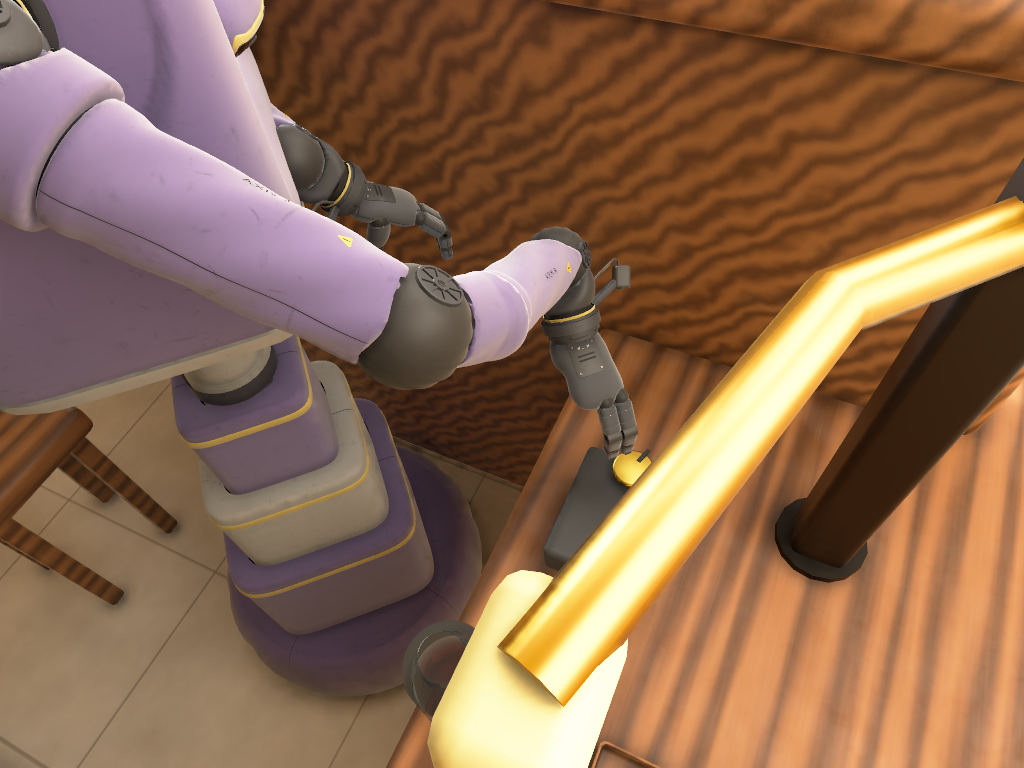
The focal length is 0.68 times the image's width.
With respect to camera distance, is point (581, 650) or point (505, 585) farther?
point (505, 585)

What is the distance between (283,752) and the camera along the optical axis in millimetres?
1506

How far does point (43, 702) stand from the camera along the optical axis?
1.596 m

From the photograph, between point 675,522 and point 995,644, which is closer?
point 675,522

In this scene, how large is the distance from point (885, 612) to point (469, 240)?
75.3 cm

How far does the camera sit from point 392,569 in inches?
53.04

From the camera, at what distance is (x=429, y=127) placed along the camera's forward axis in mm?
943

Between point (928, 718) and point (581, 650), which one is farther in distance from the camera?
point (928, 718)

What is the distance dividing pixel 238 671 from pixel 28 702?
47.6cm

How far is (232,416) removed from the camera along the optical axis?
38.66 inches

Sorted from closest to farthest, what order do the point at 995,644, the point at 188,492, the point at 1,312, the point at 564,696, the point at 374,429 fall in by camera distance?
the point at 564,696
the point at 1,312
the point at 995,644
the point at 374,429
the point at 188,492

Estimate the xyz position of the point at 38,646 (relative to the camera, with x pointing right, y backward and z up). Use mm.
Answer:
(-1121, -1670, -621)

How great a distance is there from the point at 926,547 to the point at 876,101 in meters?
0.546

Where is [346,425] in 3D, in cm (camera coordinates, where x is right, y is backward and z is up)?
(-27.6, -117.8, -6.9)

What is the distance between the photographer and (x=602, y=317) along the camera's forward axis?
3.600ft

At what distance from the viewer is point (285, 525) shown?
1159 millimetres

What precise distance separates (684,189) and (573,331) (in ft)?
0.794

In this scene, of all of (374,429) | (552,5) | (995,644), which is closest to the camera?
(552,5)

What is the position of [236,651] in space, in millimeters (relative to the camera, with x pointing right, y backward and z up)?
(-638, -1634, -620)

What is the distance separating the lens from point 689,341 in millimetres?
1054

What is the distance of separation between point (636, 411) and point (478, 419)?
59.0 centimetres

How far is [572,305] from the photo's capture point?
750 millimetres

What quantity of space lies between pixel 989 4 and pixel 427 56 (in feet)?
1.879
